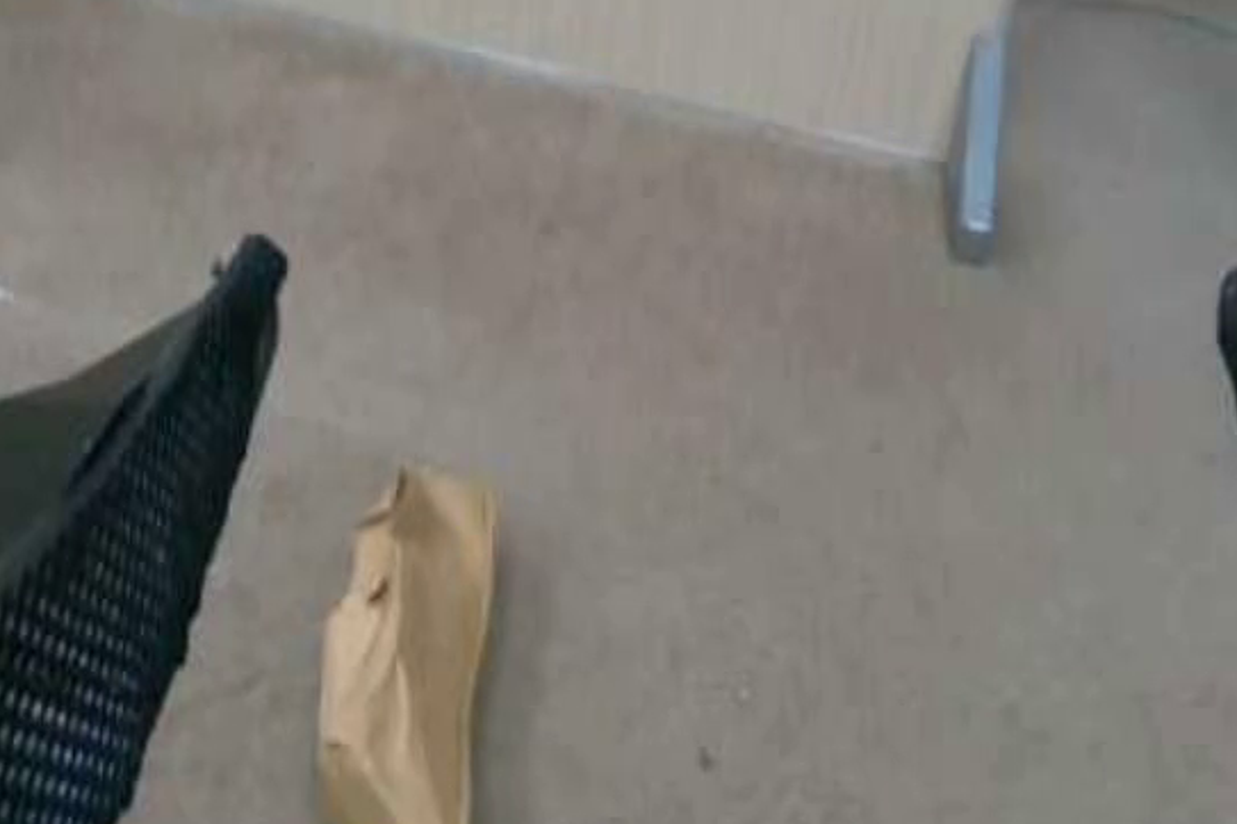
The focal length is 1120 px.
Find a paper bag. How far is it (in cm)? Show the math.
Pixel: (408, 679)
Endpoints: (319, 691), (477, 707)
Size in pixels = √((477 − 319)² + (707 − 691)²) = 159 px
Actual size ≈ 7.6 cm
Distance = focal length × actual size / size in pixels = 1120 × 7.6 / 159 = 53.5 cm
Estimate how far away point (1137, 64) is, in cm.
142.0
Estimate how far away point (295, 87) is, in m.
1.003
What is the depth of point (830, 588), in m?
0.689
